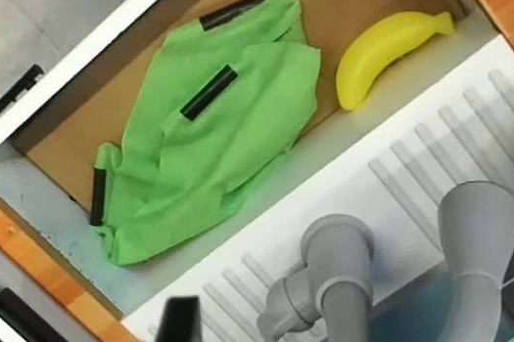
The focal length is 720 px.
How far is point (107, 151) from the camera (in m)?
0.558
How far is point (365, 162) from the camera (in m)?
0.470
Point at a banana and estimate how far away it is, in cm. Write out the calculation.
Location: (406, 28)
Edges: (337, 88), (428, 14)
Size in pixels = sqrt((428 - 337)^2 + (88 - 14)^2) = 117 px
Actual size ≈ 8.1 cm
Depth = focal length * actual size / size in pixels = 720 * 8.1 / 117 = 49.8 cm
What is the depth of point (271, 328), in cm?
45.6
